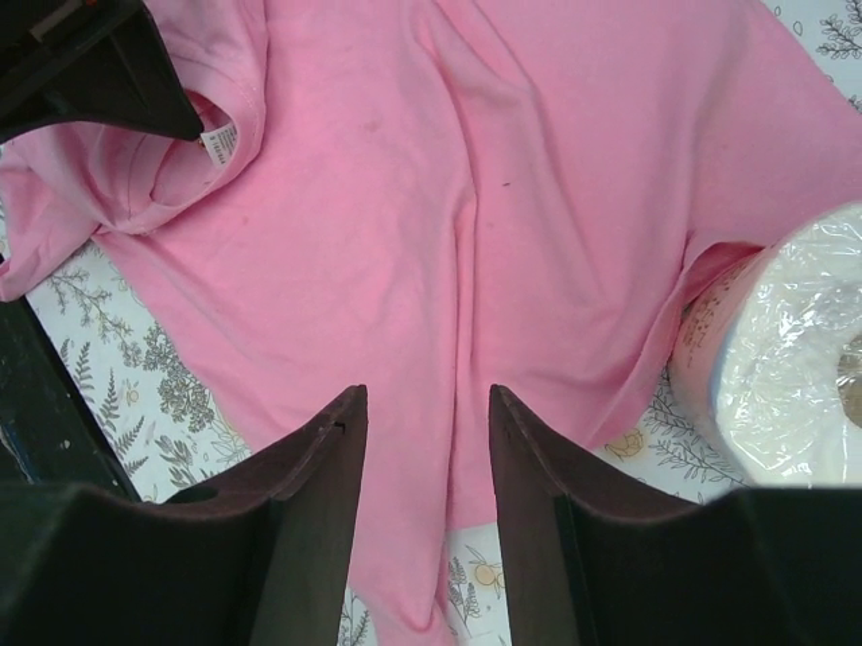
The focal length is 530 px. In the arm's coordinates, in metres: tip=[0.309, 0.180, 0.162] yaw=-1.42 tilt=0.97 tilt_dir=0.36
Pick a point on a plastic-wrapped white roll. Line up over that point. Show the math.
Plastic-wrapped white roll: pixel (768, 353)
Going straight down, the gripper lands at: (505, 380)
Gap right in the image ≈ 0.098 m
Gap up in the image ≈ 0.012 m
Image right, in the arm's axes = (cos(yaw), sin(yaw)) = (cos(-1.42), sin(-1.42)) = (0.150, -0.989)
Image up, in the arm's axes = (-sin(yaw), cos(yaw)) = (0.989, 0.150)
Move = gap right × image right + gap up × image up = 0.098 × (0.150, -0.989) + 0.012 × (0.989, 0.150) = (0.027, -0.095) m
Goal = tip + move = (0.309, 0.180) + (0.027, -0.095) = (0.336, 0.085) m
Distance to move = √(0.027² + (-0.095)²) = 0.099 m
Lined up to begin with (within 0.02 m)? 0.099 ≥ 0.02, so no
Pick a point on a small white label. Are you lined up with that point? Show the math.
Small white label: pixel (220, 141)
Going straight down, the gripper lands at: (505, 380)
Gap right in the image ≈ -0.163 m
Gap up in the image ≈ 0.140 m
Image right, in the arm's axes = (cos(yaw), sin(yaw)) = (cos(-1.42), sin(-1.42)) = (0.150, -0.989)
Image up, in the arm's axes = (-sin(yaw), cos(yaw)) = (0.989, 0.150)
Move = gap right × image right + gap up × image up = -0.163 × (0.150, -0.989) + 0.140 × (0.989, 0.150) = (0.114, 0.182) m
Goal = tip + move = (0.309, 0.180) + (0.114, 0.182) = (0.423, 0.362) m
Distance to move = √(0.114² + 0.182²) = 0.215 m
Lined up (within 0.02 m)? 0.215 ≥ 0.02, so no
